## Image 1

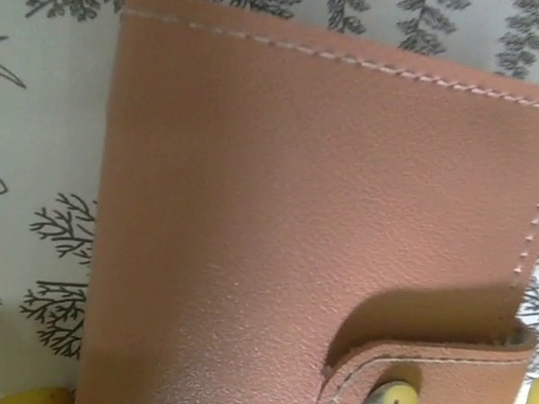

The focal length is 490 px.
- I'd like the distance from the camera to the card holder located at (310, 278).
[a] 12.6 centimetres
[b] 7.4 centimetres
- b
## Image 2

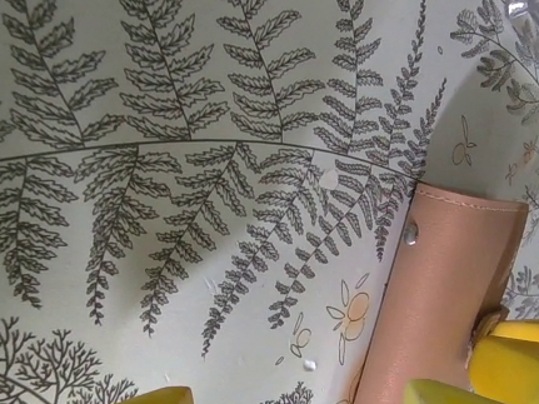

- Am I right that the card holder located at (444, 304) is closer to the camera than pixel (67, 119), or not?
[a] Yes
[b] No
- b
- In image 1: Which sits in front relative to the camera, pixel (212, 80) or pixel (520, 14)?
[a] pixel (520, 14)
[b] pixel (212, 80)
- b
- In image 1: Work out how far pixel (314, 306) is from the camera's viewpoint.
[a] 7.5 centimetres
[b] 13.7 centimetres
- a
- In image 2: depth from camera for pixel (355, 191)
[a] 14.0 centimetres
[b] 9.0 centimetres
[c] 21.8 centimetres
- a
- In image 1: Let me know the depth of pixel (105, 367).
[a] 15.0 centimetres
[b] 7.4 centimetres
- b
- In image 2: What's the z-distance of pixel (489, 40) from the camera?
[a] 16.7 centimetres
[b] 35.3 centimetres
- a
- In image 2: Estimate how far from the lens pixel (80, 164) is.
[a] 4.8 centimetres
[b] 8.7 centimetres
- b
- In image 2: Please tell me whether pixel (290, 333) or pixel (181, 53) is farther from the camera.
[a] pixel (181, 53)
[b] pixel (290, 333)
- b
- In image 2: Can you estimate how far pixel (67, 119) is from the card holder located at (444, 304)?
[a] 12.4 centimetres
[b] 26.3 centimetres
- a
